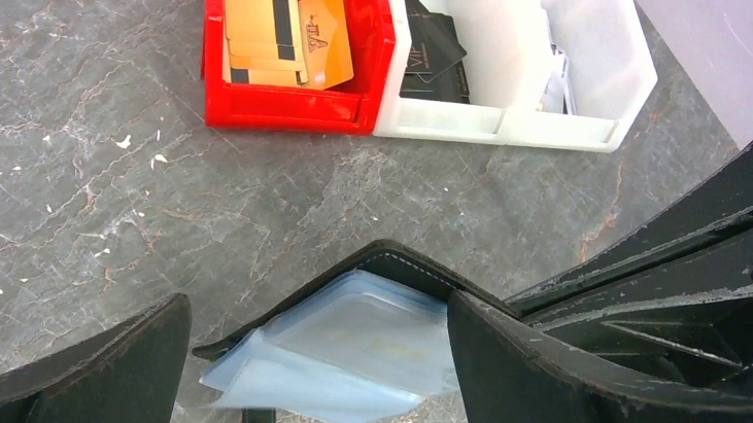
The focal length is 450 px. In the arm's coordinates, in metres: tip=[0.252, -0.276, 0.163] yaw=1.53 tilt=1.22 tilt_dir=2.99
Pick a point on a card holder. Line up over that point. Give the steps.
Card holder: pixel (387, 257)
Where the gripper would land: (317, 303)
Offset right in the image ≈ 0.015 m
Offset up in the image ≈ 0.010 m
Image right, in the arm's axes = (cos(yaw), sin(yaw)) = (cos(1.53), sin(1.53)) = (0.041, 0.999)
Image up, in the arm's axes = (-sin(yaw), cos(yaw)) = (-0.999, 0.041)
Move = offset right × image right + offset up × image up = 0.015 × (0.041, 0.999) + 0.010 × (-0.999, 0.041) = (-0.009, 0.015) m
New position = tip + move = (0.252, -0.276) + (-0.009, 0.015) = (0.243, -0.261) m
Length of the move = √((-0.009)² + 0.015²) = 0.017 m
Lined up already (within 0.02 m)? 0.017 < 0.02, so yes
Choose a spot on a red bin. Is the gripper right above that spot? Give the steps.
Red bin: pixel (339, 108)
Where the gripper would land: (317, 303)
Offset right in the image ≈ 0.047 m
Offset up in the image ≈ 0.160 m
Image right, in the arm's axes = (cos(yaw), sin(yaw)) = (cos(1.53), sin(1.53)) = (0.041, 0.999)
Image up, in the arm's axes = (-sin(yaw), cos(yaw)) = (-0.999, 0.041)
Move = offset right × image right + offset up × image up = 0.047 × (0.041, 0.999) + 0.160 × (-0.999, 0.041) = (-0.158, 0.054) m
New position = tip + move = (0.252, -0.276) + (-0.158, 0.054) = (0.094, -0.222) m
Length of the move = √((-0.158)² + 0.054²) = 0.167 m
Lined up (within 0.02 m)? 0.167 ≥ 0.02, so no
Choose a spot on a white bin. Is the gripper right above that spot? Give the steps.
White bin: pixel (500, 25)
Where the gripper would land: (317, 303)
Offset right in the image ≈ 0.178 m
Offset up in the image ≈ 0.251 m
Image right, in the arm's axes = (cos(yaw), sin(yaw)) = (cos(1.53), sin(1.53)) = (0.041, 0.999)
Image up, in the arm's axes = (-sin(yaw), cos(yaw)) = (-0.999, 0.041)
Move = offset right × image right + offset up × image up = 0.178 × (0.041, 0.999) + 0.251 × (-0.999, 0.041) = (-0.243, 0.188) m
New position = tip + move = (0.252, -0.276) + (-0.243, 0.188) = (0.009, -0.088) m
Length of the move = √((-0.243)² + 0.188²) = 0.307 m
Lined up (within 0.02 m)? 0.307 ≥ 0.02, so no
